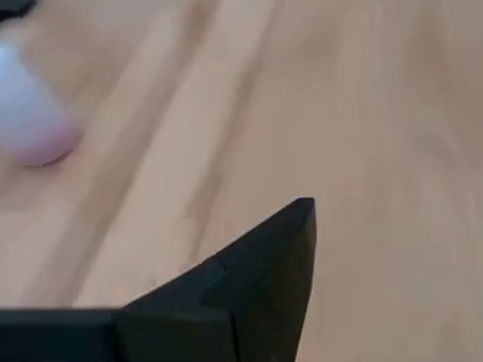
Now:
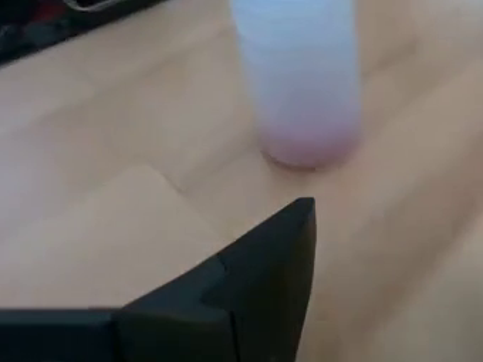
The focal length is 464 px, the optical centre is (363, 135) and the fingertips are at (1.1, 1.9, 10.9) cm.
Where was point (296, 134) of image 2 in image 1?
[30, 148]
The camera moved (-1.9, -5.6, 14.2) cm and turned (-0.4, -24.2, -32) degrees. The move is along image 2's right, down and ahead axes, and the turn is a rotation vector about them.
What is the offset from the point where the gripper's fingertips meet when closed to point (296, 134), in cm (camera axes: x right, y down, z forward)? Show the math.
In image 1: (30, 148)
Lens distortion: small
With the camera's turn undone = (30, 148) rotated by (0.4, 24.2, 32) degrees = (296, 42)
Shift in y = 42 - 134 = -92 px
Pixels from centre = 42 - 135 = -93 px
Depth = (focal length * move down - pixels from centre * move ahead) / shift = (464 * (-5.6) - (-93) * 14.2) / (-92) = (-2598.4 - (-1320.6)) / (-92) = -1277.8 / (-92) = 13.9 cm
Right of the camera = (x - centre x) * depth / focal length = (296 - 363) * 13.9 / 464 = -2.0 cm
Down from the camera = (y - centre y) * depth / focal length = (134 - 135) * 13.9 / 464 = 0.0 cm
From the fingertips = (right, down, depth) - fingertips = (-2.0, 0.0, 13.9) - (1.1, 1.9, 10.9) = (-3.1, -1.9, 3.0) cm
Would the fingertips close on that exact spot? no
